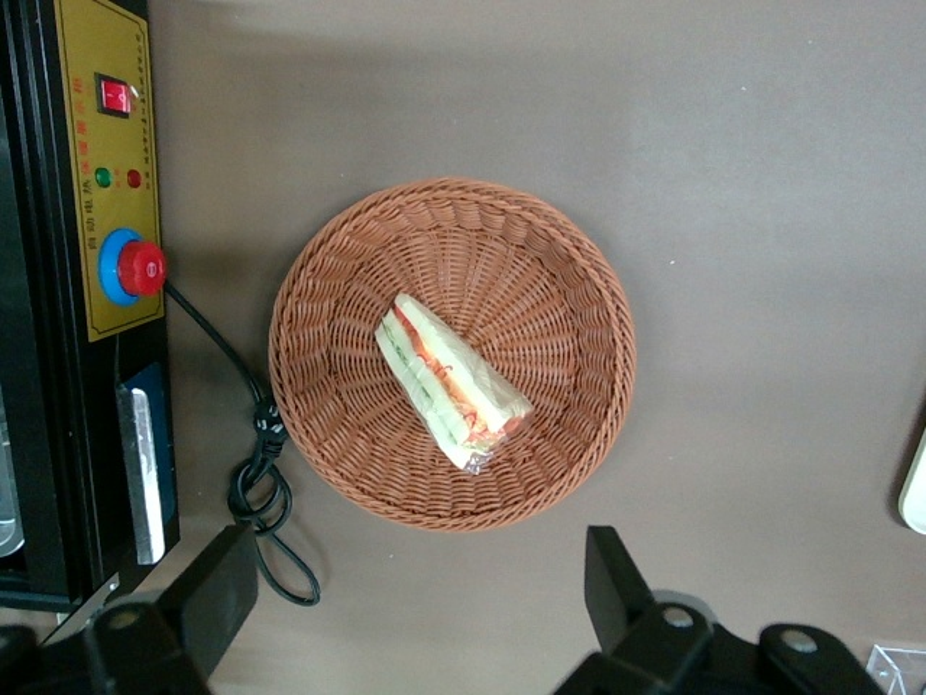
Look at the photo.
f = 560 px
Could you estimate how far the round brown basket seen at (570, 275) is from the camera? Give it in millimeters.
451
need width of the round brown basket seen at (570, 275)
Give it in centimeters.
29.2
